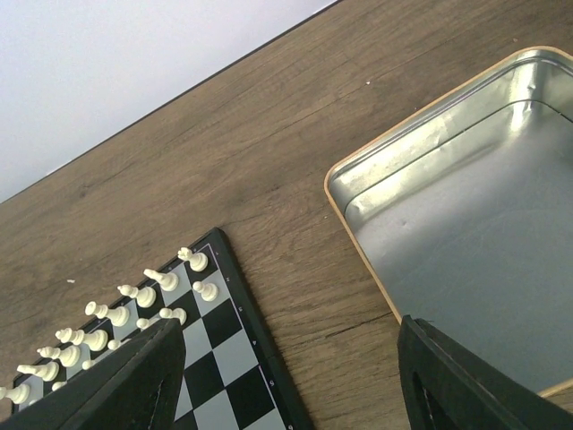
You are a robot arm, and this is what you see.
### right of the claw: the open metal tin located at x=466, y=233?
yes

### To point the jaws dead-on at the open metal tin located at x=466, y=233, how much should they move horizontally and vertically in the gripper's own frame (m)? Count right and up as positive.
(0.131, -0.050)

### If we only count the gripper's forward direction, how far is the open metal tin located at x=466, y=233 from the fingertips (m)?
0.157

